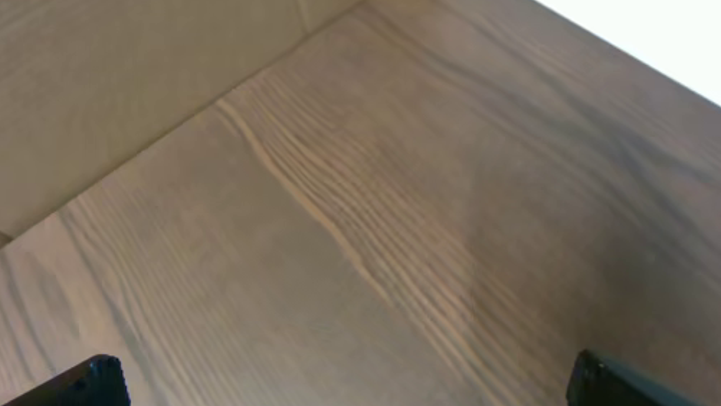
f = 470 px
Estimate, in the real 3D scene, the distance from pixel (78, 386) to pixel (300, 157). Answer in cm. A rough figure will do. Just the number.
39
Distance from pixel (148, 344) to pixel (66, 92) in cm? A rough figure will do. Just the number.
23
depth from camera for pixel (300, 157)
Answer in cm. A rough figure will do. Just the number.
46
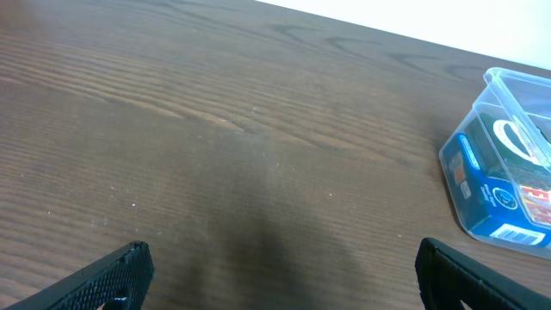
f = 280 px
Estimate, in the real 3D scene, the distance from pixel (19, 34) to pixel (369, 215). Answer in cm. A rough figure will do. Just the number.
43
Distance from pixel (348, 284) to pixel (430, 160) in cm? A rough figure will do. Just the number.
18
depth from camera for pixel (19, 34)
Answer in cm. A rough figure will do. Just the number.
32
